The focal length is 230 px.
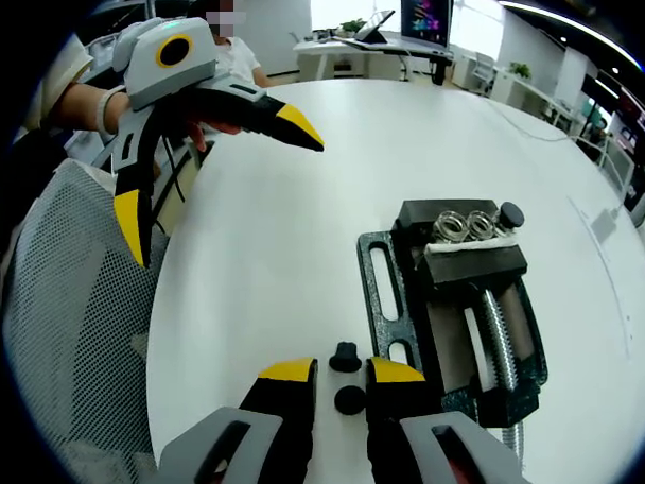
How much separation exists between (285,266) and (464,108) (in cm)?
50.1

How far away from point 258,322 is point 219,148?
0.27 meters

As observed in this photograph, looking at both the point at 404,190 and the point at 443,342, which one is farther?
the point at 404,190

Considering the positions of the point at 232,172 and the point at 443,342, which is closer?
the point at 443,342

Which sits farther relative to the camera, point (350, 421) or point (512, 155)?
point (512, 155)

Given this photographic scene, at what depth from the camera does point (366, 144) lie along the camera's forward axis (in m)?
0.26

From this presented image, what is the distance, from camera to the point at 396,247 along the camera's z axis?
15.6cm

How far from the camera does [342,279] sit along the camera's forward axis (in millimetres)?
156

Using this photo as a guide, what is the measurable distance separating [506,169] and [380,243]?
25.3 cm

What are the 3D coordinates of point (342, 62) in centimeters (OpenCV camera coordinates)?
(26.2, -303.4, 288.4)

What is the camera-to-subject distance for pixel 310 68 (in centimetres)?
219.4

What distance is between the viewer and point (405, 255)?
0.463ft

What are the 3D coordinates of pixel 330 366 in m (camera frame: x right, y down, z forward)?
(0.004, 0.076, 0.122)

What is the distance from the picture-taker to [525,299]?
0.12 m

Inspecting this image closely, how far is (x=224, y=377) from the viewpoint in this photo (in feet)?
0.39

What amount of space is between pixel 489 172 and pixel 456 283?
0.22m

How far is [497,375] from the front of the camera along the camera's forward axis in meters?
0.08

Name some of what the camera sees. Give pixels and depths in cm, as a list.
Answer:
- vise (453, 291): 10.7 cm
- dark stopper (508, 215): 10.0 cm
- table (263, 259): 17.1 cm
- loose rubber stopper (349, 400): 10.6 cm
